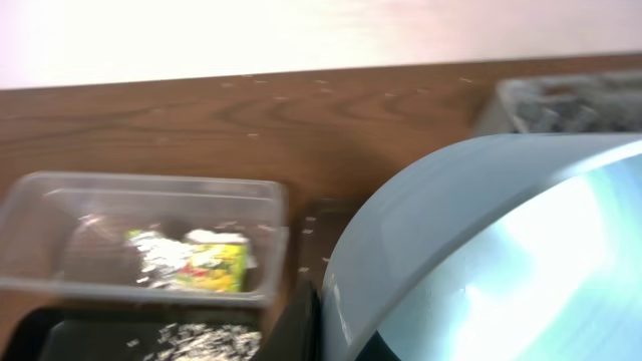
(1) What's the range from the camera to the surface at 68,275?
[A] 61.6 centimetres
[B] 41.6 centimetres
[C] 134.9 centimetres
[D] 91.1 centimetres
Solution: [B] 41.6 centimetres
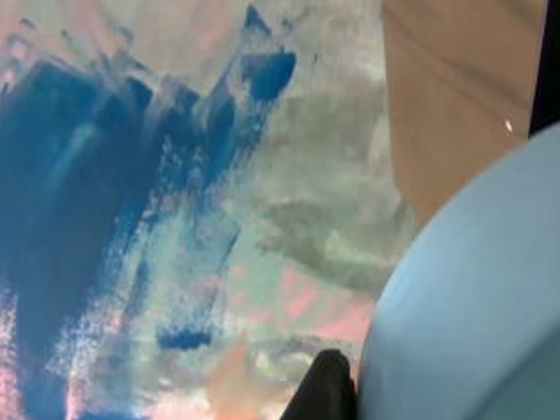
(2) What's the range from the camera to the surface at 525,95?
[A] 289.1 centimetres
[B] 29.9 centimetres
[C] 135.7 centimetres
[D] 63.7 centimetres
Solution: [B] 29.9 centimetres
